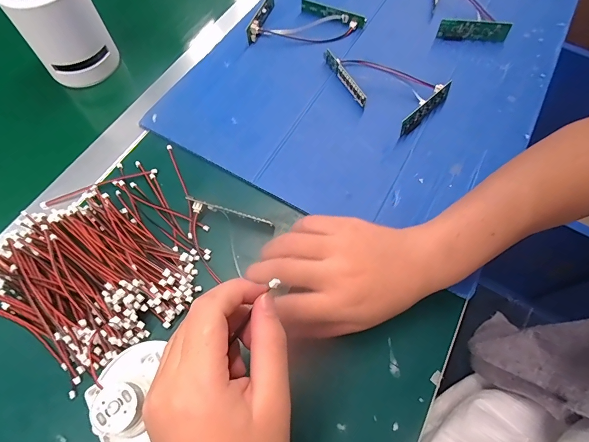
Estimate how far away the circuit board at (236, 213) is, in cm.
32.0
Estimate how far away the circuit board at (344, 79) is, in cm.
38.9
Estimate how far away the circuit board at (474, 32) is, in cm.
42.4
